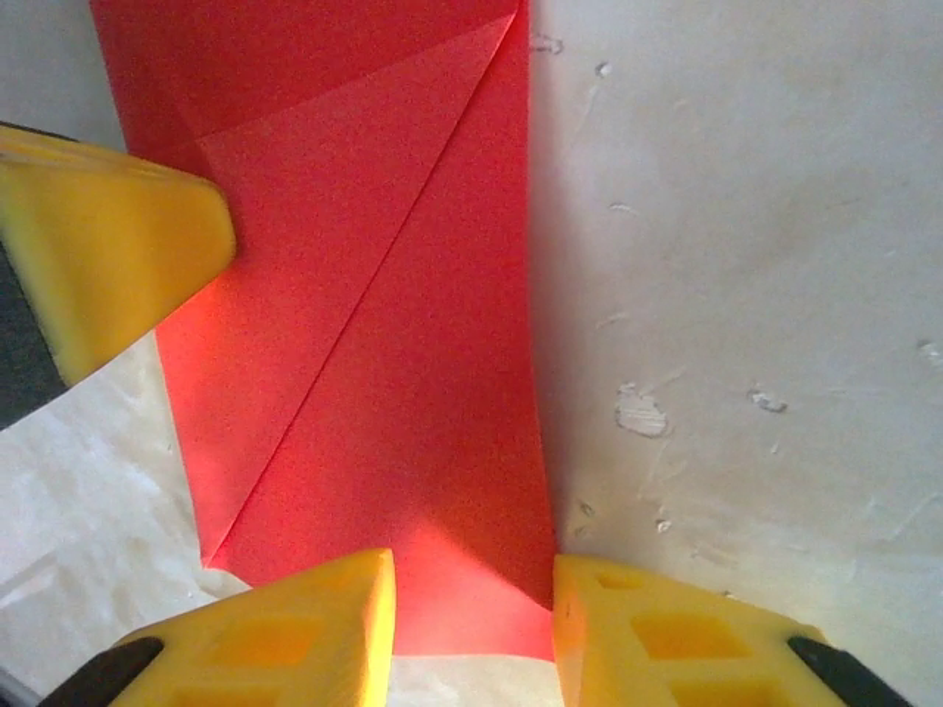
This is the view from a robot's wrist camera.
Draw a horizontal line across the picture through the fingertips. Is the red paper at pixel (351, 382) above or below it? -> above
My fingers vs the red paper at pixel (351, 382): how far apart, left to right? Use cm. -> 2.3 left
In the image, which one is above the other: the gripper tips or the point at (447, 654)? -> the gripper tips
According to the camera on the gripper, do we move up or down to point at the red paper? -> up
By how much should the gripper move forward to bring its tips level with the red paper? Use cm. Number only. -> 2.6
